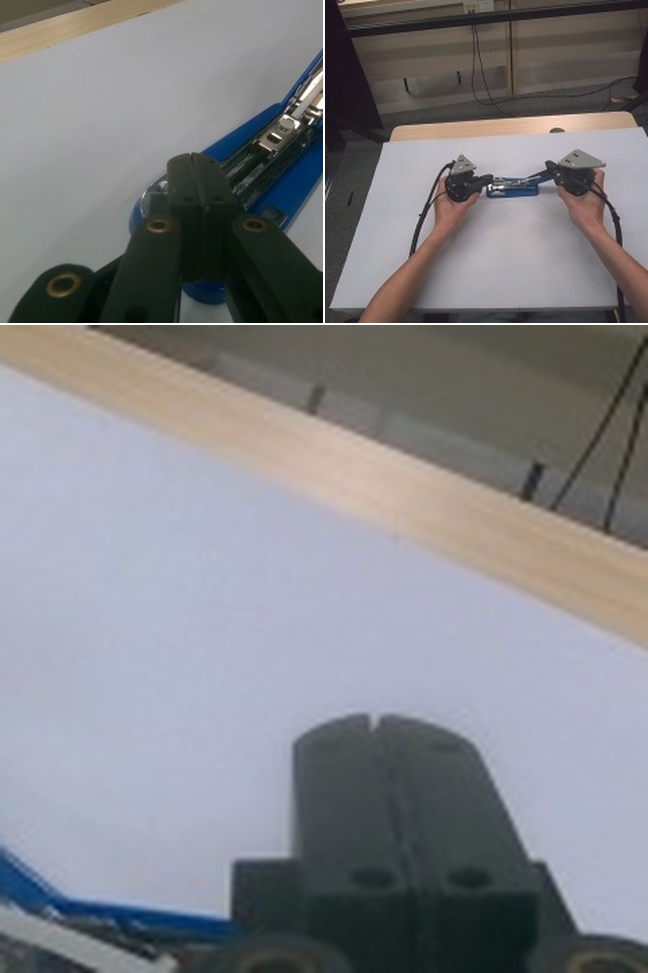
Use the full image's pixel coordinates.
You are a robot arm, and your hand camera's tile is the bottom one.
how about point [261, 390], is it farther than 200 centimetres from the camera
no

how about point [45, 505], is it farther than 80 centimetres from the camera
no

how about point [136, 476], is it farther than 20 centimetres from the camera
yes

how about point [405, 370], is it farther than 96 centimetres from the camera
yes

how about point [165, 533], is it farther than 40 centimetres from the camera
no

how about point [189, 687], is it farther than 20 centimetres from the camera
yes

